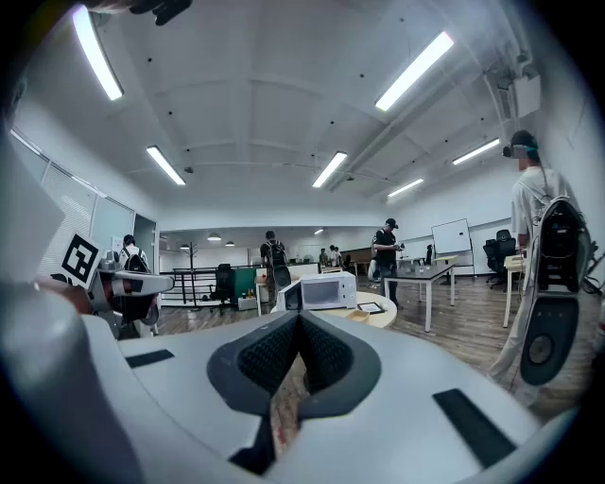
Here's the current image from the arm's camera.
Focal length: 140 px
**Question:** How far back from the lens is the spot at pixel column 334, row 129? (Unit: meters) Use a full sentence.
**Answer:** The depth of the spot at pixel column 334, row 129 is 2.510 m.

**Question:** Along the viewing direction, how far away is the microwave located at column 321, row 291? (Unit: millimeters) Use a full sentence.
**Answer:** The camera is separated from the microwave located at column 321, row 291 by 1242 mm.

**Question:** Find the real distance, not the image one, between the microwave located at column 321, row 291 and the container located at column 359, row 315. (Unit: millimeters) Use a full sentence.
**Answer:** The real-world distance between the microwave located at column 321, row 291 and the container located at column 359, row 315 is approximately 459 mm.

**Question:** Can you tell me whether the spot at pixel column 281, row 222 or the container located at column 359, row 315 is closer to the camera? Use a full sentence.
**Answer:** Comparing the spot at pixel column 281, row 222 and the container located at column 359, row 315, the smaller distance from the camera belongs to the container located at column 359, row 315.

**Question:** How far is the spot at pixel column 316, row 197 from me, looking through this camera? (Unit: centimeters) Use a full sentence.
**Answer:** Along the camera's viewing axis, the spot at pixel column 316, row 197 is 458.4 cm out.

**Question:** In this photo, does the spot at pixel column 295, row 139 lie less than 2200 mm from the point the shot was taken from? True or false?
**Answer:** false

